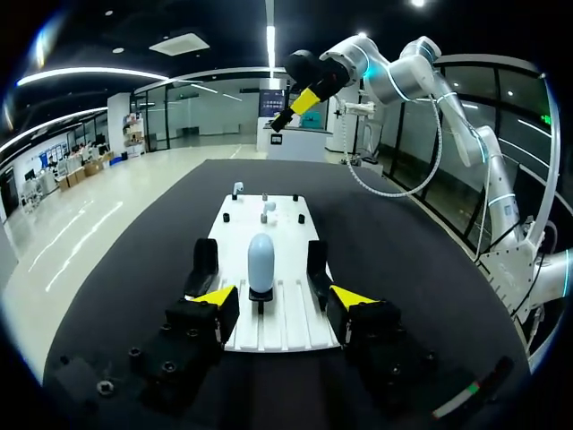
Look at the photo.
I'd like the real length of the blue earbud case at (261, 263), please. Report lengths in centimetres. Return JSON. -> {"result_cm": 5.2}
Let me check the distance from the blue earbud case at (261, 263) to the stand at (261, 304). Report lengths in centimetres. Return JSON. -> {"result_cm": 4.6}
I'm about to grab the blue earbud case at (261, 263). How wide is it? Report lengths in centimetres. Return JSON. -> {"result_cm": 2.2}
